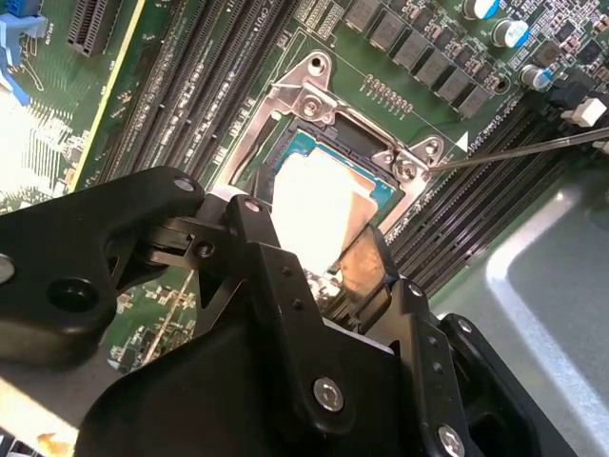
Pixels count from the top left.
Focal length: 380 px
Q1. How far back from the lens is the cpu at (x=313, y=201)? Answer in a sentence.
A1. Along the camera's viewing axis, the cpu at (x=313, y=201) is 0.144m out.

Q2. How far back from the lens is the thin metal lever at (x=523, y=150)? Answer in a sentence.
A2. Along the camera's viewing axis, the thin metal lever at (x=523, y=150) is 0.149m out.

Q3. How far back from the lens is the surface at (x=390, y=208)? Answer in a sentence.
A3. Along the camera's viewing axis, the surface at (x=390, y=208) is 0.161m out.

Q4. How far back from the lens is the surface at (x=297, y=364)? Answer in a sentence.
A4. Along the camera's viewing axis, the surface at (x=297, y=364) is 0.067m out.

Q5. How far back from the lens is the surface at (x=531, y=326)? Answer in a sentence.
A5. Along the camera's viewing axis, the surface at (x=531, y=326) is 0.152m out.

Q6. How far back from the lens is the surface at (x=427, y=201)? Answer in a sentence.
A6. Along the camera's viewing axis, the surface at (x=427, y=201) is 0.161m out.

